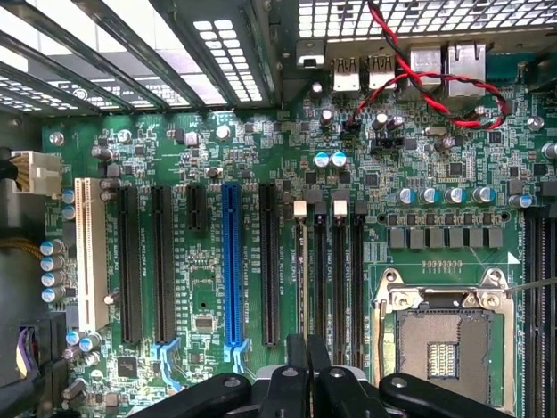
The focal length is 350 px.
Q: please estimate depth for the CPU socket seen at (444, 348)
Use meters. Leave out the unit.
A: 0.192
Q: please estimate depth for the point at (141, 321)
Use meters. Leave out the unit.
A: 0.204
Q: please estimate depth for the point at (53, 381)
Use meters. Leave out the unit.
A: 0.194
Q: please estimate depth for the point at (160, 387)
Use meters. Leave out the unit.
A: 0.205
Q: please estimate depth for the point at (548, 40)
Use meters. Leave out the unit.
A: 0.163
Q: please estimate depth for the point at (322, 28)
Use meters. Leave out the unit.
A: 0.152
